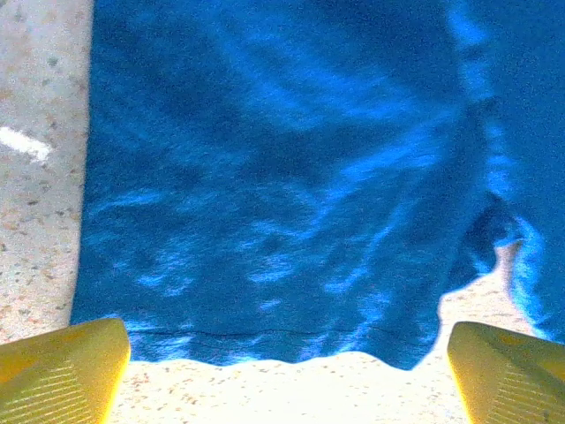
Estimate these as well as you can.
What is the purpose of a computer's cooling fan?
A cooling fan moves air through the computer to carry heat away from its components.
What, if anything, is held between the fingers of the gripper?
Nothing appears to be held.
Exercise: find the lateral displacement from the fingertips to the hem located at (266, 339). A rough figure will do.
Probably 1 cm to the left.
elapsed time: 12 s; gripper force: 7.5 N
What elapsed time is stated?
12 s
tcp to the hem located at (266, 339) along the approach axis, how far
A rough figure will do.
5 cm ahead.
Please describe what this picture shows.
The picture shows a wrinkled piece of blue fabric lying on a pale, speckled surface, with two yellowish gripper fingers visible at the lower corners.
